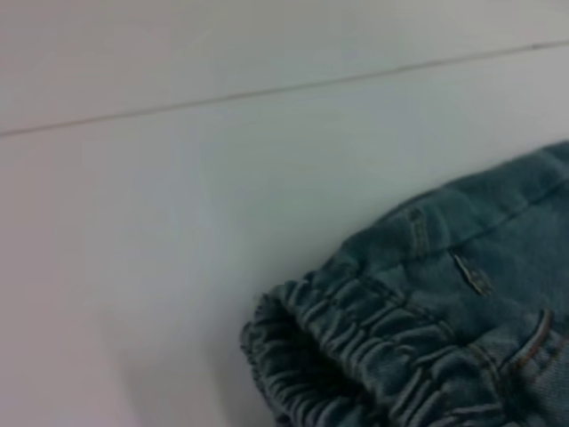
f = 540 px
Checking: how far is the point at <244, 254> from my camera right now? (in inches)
Approx. 10.6 inches.
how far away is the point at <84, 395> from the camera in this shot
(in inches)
Approx. 8.3 inches.
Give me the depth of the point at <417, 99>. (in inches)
Approx. 15.5 inches.
